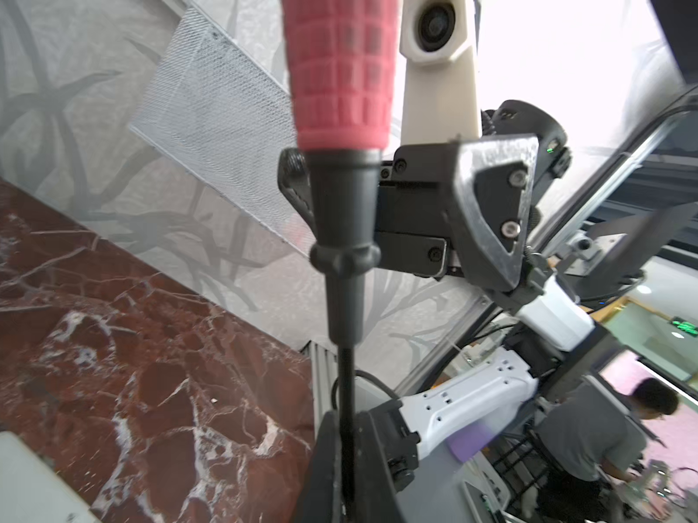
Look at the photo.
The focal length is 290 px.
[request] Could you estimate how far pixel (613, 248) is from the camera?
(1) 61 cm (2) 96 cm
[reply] 1
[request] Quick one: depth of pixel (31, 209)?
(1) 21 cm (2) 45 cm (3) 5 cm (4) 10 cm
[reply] 2
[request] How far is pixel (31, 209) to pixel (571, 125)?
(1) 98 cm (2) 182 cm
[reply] 1
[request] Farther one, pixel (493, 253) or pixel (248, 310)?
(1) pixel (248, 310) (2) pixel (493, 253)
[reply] 1
